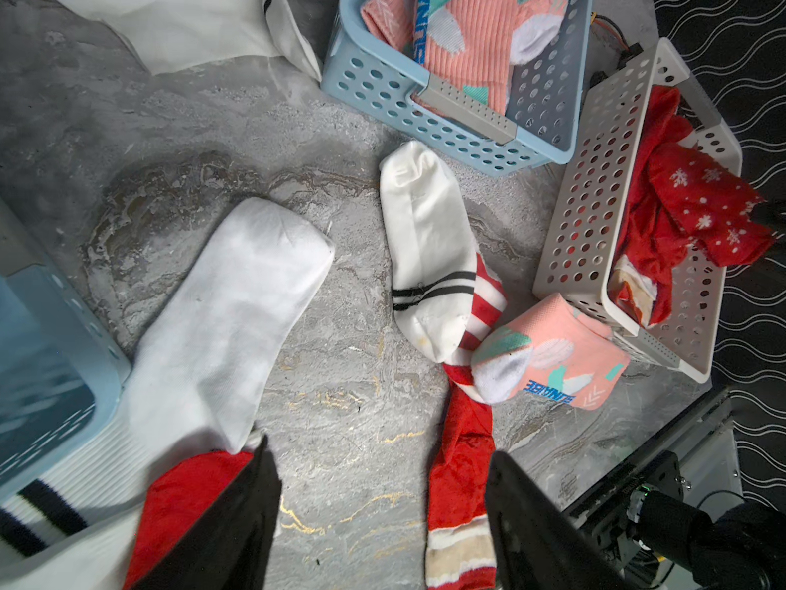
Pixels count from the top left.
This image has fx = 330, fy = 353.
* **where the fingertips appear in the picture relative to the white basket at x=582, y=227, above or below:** below
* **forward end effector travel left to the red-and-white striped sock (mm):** 104
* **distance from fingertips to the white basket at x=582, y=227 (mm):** 329
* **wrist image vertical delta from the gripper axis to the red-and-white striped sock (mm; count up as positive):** -250
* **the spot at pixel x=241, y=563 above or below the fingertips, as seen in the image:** below
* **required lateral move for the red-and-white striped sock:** right
